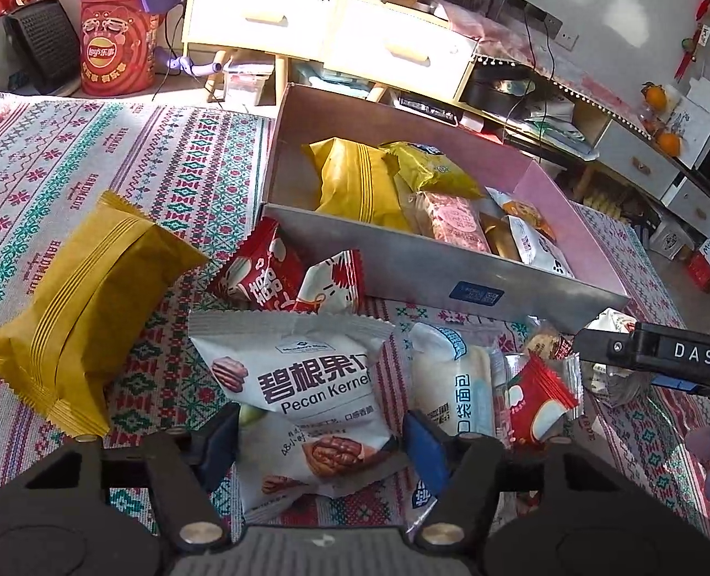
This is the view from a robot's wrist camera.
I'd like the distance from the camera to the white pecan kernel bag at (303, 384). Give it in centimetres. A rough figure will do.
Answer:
Around 13 cm
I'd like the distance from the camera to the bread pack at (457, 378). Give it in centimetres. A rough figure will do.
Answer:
Around 14 cm
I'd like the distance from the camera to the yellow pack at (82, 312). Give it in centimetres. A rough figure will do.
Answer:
Around 12 cm
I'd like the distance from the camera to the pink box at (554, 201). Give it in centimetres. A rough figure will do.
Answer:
Around 34 cm
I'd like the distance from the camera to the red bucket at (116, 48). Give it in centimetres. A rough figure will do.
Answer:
Around 87 cm
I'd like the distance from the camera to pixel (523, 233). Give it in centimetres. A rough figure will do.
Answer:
Around 29 cm
